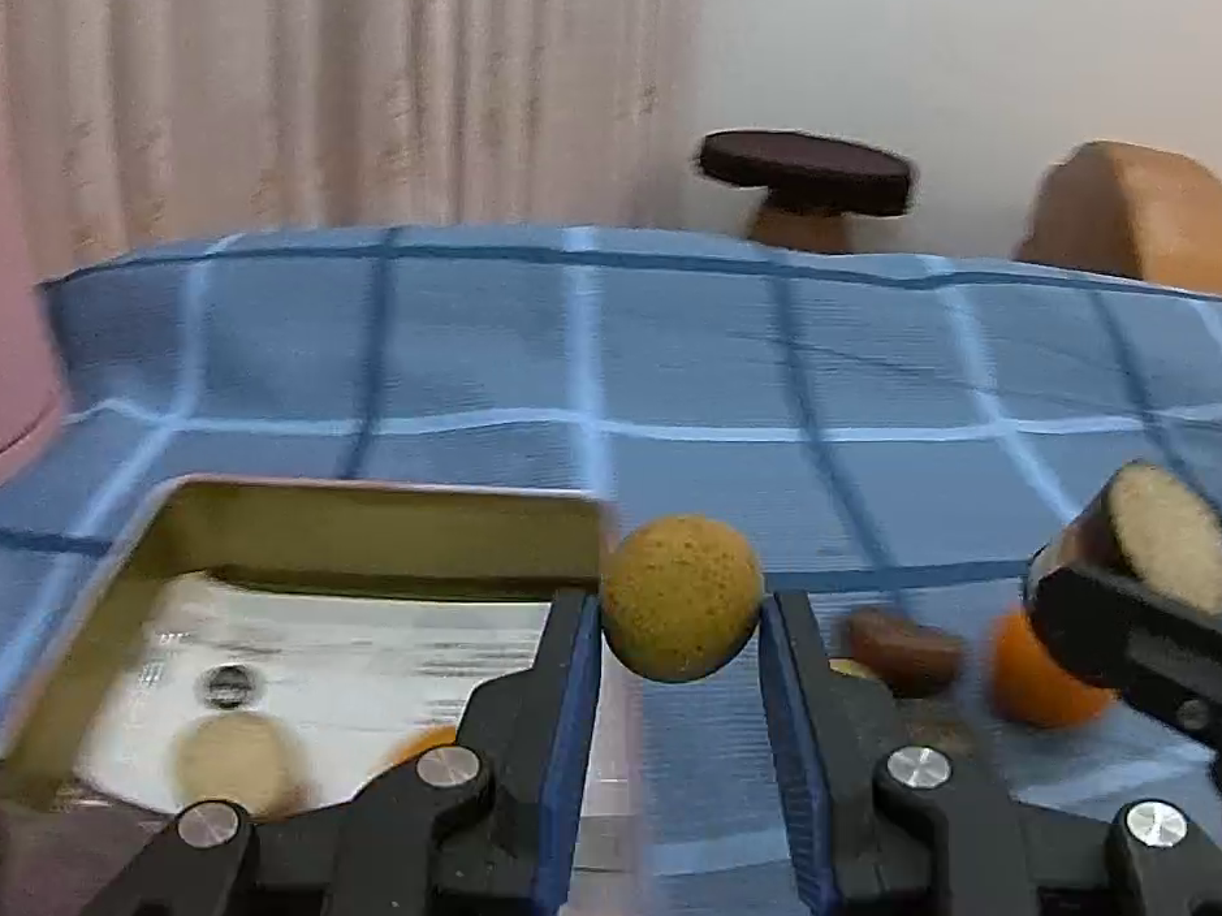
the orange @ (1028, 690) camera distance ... 21.2 centimetres
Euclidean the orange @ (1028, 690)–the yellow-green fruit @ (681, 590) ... 15.5 centimetres
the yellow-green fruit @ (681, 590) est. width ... 2.4 centimetres
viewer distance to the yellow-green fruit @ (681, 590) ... 11.3 centimetres
